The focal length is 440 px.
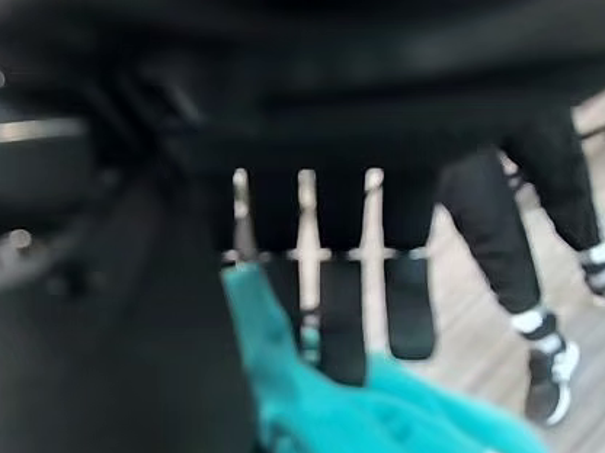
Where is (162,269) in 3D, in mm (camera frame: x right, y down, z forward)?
(-22, 7, 71)

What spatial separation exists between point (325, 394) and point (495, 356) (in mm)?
1381

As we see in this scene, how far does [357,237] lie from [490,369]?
136.2 centimetres

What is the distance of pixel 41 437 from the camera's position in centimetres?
6.9

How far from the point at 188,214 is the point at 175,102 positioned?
0.02 meters

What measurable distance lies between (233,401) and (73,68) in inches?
2.41

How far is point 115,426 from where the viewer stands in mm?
72

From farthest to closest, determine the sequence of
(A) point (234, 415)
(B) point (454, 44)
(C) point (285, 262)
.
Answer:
(C) point (285, 262) > (A) point (234, 415) > (B) point (454, 44)

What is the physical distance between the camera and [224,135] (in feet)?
0.22

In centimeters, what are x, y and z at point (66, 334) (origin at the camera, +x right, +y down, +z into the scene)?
(-3.3, 1.6, 6.4)

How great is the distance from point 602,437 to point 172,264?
111.2 centimetres

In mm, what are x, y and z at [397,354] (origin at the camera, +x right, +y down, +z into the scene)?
(28, 38, 126)

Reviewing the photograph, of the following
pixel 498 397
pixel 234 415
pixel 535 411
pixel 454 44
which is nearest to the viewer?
pixel 454 44

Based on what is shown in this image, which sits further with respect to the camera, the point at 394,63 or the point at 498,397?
the point at 498,397

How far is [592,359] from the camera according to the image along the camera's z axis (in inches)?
40.38

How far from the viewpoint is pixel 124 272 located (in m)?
0.07

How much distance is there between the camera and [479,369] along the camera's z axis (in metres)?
1.32

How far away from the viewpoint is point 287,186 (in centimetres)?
10.2

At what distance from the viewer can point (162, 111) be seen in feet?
0.21

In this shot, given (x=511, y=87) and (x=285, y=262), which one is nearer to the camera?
(x=511, y=87)

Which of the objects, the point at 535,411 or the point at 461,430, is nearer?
the point at 461,430

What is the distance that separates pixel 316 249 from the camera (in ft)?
0.40
